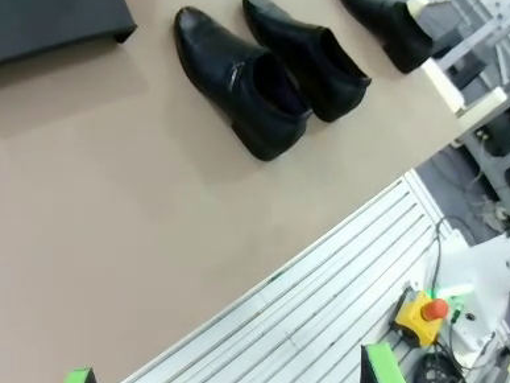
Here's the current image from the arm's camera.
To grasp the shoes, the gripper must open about 106mm.
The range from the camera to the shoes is 608mm.
